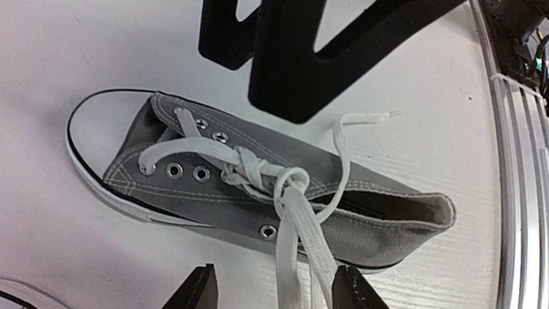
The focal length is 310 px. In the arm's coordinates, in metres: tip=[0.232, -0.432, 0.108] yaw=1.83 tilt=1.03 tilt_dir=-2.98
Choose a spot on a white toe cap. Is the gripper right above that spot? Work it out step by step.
White toe cap: at (99, 124)
Going straight down, the gripper lands at: (270, 282)
Error right in the picture: about -0.107 m
Error up in the picture: about 0.085 m
Picture right, in the arm's axes = (cos(yaw), sin(yaw)) = (cos(1.83), sin(1.83)) = (-0.256, 0.967)
Picture up, in the arm's axes = (-sin(yaw), cos(yaw)) = (-0.967, -0.256)
Move = error right * picture right + error up * picture up = -0.107 * (-0.256, 0.967) + 0.085 * (-0.967, -0.256) = (-0.055, -0.125) m
New position = tip + move = (0.232, -0.432) + (-0.055, -0.125) = (0.177, -0.557) m
Distance to move = sqrt((-0.055)^2 + (-0.125)^2) = 0.137 m
Lined up (within 0.02 m)? 0.137 >= 0.02, so no
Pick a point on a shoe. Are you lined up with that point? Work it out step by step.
Shoe: at (267, 197)
Going straight down, the gripper lands at: (270, 282)
Error right in the picture: about 0.000 m
Error up in the picture: about 0.043 m
Picture right, in the arm's axes = (cos(yaw), sin(yaw)) = (cos(1.83), sin(1.83)) = (-0.256, 0.967)
Picture up, in the arm's axes = (-sin(yaw), cos(yaw)) = (-0.967, -0.256)
Move = error right * picture right + error up * picture up = 0.000 * (-0.256, 0.967) + 0.043 * (-0.967, -0.256) = (-0.042, -0.011) m
New position = tip + move = (0.232, -0.432) + (-0.042, -0.011) = (0.190, -0.443) m
Distance to move = sqrt((-0.042)^2 + (-0.011)^2) = 0.043 m
Lined up (within 0.02 m)? 0.043 >= 0.02, so no
